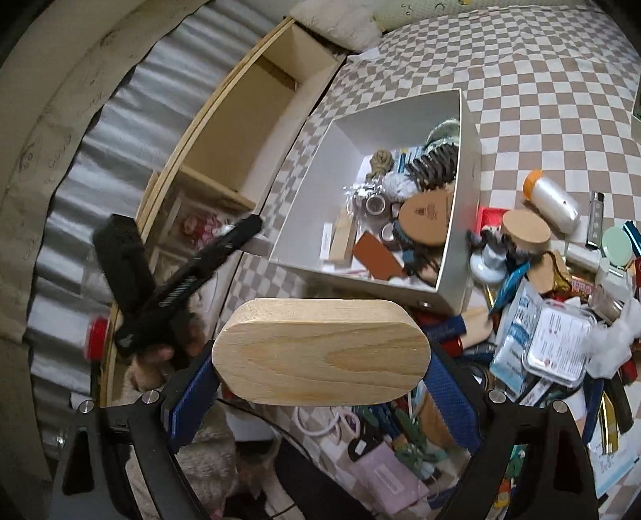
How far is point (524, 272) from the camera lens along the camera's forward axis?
0.190 m

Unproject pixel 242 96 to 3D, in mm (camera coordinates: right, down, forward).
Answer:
(-313, -659, 839)

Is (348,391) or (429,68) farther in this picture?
(429,68)

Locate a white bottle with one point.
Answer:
(554, 199)

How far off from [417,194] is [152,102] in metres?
0.977

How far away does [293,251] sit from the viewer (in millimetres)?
418

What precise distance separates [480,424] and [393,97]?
668mm

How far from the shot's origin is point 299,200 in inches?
16.47

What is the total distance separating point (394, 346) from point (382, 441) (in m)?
0.254

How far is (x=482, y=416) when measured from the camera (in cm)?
5.8

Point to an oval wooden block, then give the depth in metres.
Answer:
[321, 351], 0.092 metres

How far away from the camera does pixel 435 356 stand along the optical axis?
9.4cm

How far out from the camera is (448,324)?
251mm

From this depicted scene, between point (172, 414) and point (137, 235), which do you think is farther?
point (137, 235)

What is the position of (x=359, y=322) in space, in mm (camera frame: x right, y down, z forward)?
(14, 22, 89)

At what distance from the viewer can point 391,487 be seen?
0.211 meters

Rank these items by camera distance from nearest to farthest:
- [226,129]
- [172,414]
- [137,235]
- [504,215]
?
1. [172,414]
2. [137,235]
3. [504,215]
4. [226,129]

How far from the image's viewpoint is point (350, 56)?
2.383 feet

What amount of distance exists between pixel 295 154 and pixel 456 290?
2.014ft
